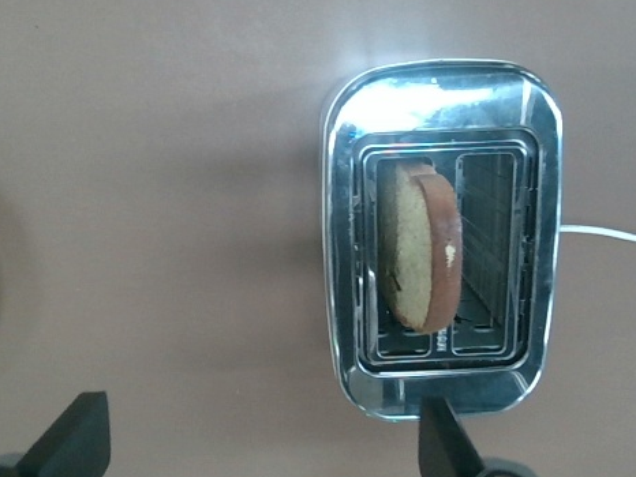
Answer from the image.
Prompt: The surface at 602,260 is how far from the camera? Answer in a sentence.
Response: The depth of the surface at 602,260 is 21.6 inches.

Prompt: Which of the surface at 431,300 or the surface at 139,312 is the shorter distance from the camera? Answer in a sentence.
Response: Of the surface at 431,300 and the surface at 139,312, the lower depth value goes to the surface at 431,300.

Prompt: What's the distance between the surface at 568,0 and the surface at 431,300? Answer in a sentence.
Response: The distance separating the surface at 568,0 and the surface at 431,300 is roughly 13.5 inches.

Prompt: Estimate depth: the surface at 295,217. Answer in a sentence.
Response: The scene depth at the surface at 295,217 is 20.9 inches.

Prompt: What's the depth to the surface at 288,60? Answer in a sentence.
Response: From the lens, the surface at 288,60 is about 19.3 inches away.

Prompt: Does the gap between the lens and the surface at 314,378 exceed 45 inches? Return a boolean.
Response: false

